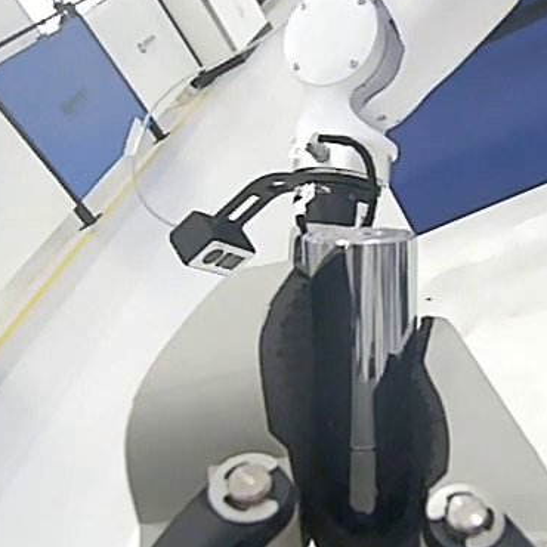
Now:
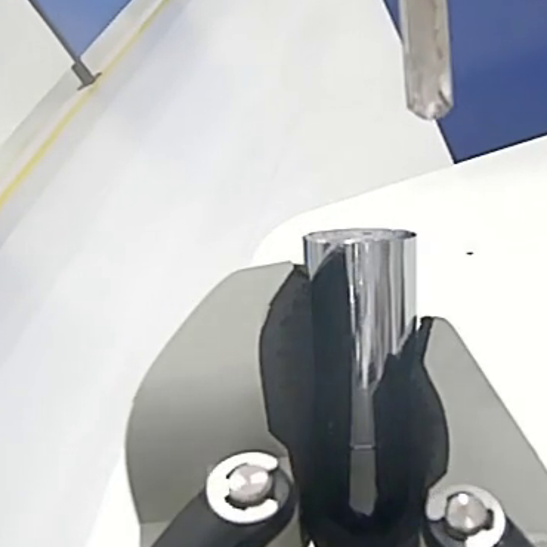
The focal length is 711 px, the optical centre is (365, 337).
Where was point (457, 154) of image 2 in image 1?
[419, 232]
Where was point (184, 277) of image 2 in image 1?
hidden
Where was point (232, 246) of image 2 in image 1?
hidden
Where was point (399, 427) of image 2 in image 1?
moved
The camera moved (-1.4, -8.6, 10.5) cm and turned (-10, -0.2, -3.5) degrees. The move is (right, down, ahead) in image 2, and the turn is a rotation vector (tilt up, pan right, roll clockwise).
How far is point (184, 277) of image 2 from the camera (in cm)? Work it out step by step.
Match in image 1: hidden, so can't triangulate
Depth ≈ 210.1 cm
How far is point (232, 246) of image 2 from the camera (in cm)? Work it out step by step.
Match in image 1: hidden, so can't triangulate
Depth ≈ 209.6 cm
